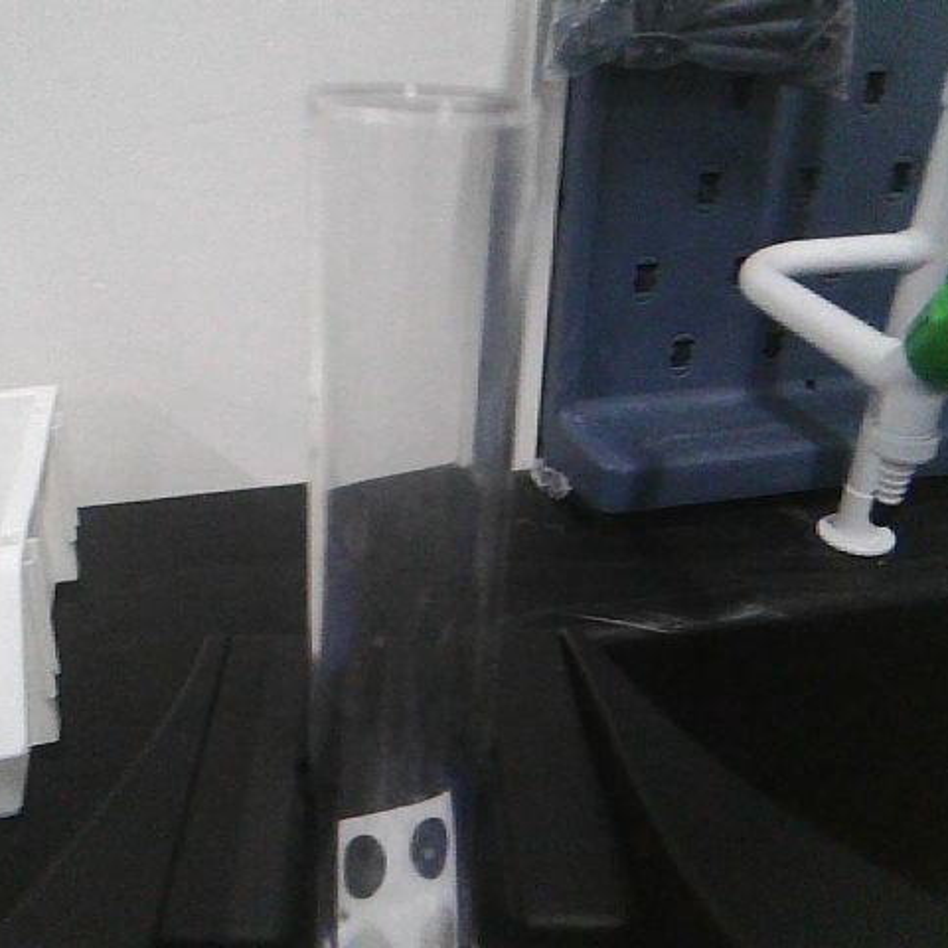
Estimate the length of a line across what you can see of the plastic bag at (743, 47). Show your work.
Actual span ≈ 17.2 cm
Opposite edges: (550, 47), (852, 47)
Span in pixels = 852 − 550 = 302 px
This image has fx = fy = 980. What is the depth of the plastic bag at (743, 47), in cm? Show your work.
Distance from the camera = focal length × actual span / span in pixels = 980 × 17.2 / 302 = 55.8 cm
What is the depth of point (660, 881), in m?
0.071
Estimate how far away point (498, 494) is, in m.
0.093
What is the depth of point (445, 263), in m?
0.084
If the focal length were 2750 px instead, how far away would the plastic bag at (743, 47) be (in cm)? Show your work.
Distance from the camera = focal length × actual span / span in pixels = 2750 × 17.2 / 302 = 156.6 cm
